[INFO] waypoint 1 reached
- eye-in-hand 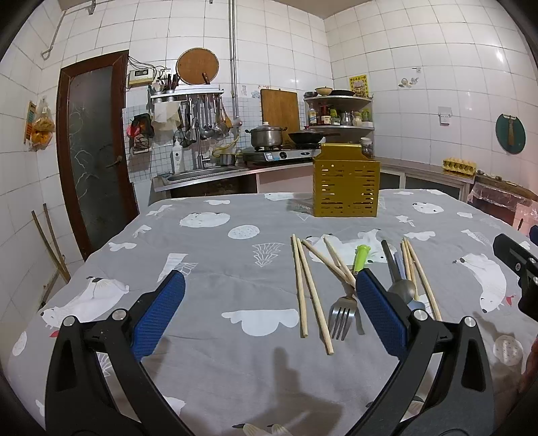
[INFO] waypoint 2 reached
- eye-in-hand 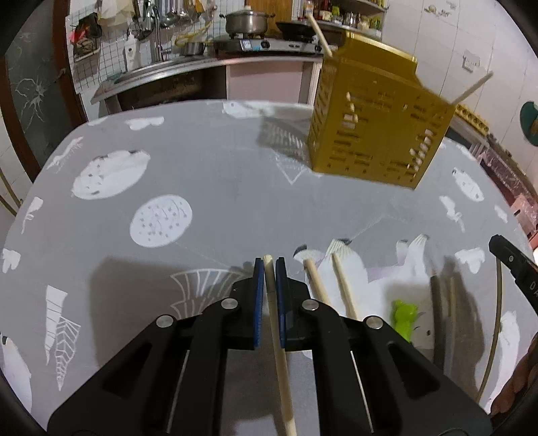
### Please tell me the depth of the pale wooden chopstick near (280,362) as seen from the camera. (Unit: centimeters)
approx. 10.4 cm

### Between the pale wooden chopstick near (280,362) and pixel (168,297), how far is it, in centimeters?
approx. 8.9 cm

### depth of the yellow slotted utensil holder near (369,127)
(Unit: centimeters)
approx. 18.0 cm

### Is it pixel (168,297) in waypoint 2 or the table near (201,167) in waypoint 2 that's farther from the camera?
the table near (201,167) in waypoint 2

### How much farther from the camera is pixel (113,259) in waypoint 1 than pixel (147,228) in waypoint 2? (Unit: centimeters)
12.7 cm

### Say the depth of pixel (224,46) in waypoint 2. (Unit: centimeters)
approx. 87.2 cm

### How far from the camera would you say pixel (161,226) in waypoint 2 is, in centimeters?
approx. 16.5 cm

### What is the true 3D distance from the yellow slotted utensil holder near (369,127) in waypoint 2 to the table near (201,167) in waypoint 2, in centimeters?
approx. 18.4 cm

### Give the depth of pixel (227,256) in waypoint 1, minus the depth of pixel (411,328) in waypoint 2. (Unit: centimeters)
20.4 cm

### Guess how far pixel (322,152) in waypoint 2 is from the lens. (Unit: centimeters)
approx. 21.1 cm

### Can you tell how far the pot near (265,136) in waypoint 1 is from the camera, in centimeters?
approx. 145.4 cm

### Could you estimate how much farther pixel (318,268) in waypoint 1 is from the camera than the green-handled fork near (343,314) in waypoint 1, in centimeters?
approx. 8.9 cm

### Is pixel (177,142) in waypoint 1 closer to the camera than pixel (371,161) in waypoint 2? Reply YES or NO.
NO

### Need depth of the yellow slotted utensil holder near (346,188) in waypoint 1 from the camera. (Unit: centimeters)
approx. 43.7 cm

